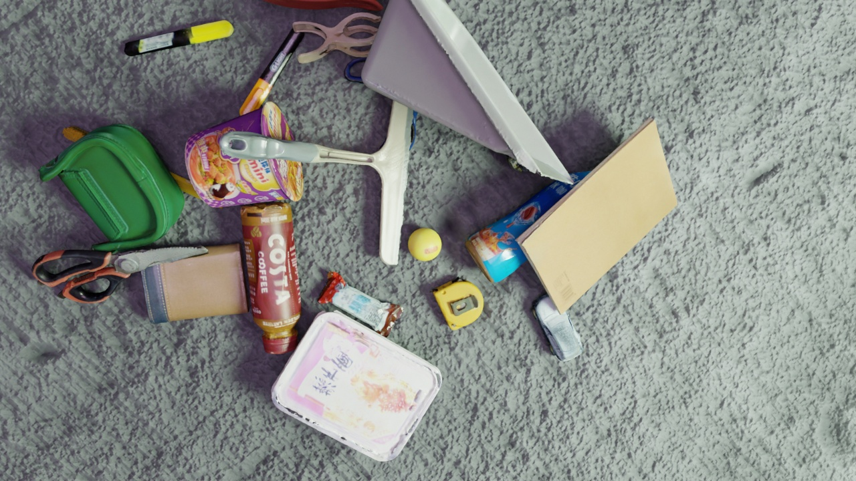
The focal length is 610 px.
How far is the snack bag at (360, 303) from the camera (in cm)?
75.1
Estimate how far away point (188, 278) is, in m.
0.71
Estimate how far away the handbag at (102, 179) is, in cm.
67.2
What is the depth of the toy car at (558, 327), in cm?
78.0
